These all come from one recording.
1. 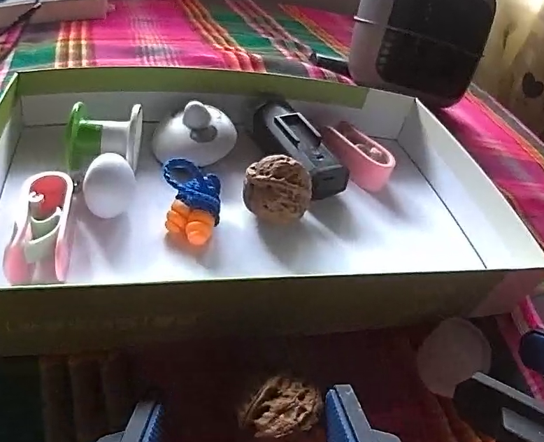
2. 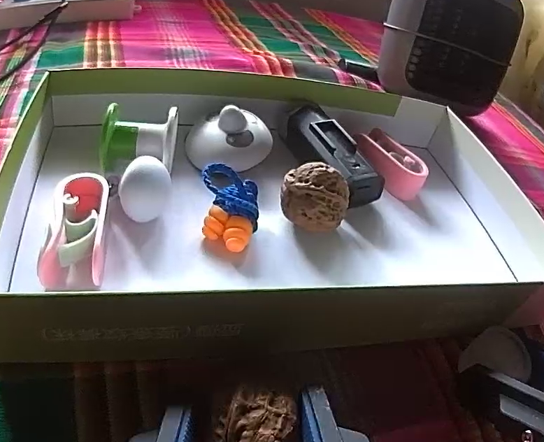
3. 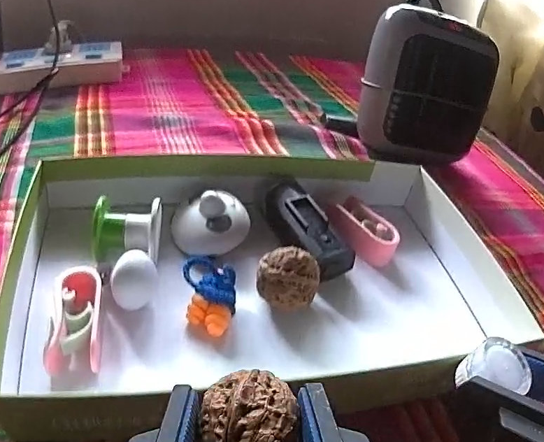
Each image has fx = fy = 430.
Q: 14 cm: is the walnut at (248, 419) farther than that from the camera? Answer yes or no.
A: No.
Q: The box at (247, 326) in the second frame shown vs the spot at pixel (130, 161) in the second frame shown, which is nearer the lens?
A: box at (247, 326) in the second frame shown
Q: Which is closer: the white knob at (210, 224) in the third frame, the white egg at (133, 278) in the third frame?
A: white egg
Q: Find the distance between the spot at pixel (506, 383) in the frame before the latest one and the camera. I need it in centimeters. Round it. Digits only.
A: 13
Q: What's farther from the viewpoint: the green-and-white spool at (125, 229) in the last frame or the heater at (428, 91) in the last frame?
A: heater
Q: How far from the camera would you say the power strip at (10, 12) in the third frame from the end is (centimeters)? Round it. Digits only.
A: 32
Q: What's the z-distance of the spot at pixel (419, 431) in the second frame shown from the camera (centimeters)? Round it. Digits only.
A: 13
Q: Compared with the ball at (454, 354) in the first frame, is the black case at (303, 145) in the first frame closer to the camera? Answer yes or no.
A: No.
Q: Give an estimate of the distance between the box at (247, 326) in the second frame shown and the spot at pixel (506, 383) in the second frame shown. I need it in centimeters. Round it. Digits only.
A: 9
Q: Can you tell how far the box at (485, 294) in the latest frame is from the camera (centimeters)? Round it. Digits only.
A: 22
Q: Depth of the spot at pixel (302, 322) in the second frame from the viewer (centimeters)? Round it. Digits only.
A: 13
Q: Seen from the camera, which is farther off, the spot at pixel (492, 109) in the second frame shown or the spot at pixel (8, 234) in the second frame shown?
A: spot at pixel (492, 109) in the second frame shown
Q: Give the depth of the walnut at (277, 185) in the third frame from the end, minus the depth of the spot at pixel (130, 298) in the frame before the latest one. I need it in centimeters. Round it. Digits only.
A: 7
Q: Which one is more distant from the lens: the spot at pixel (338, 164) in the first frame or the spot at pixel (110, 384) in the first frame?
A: spot at pixel (338, 164) in the first frame
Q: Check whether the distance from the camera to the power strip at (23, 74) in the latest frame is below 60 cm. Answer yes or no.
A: Yes.
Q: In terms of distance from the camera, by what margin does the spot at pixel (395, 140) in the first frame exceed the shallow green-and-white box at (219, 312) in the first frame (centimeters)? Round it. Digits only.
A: 16
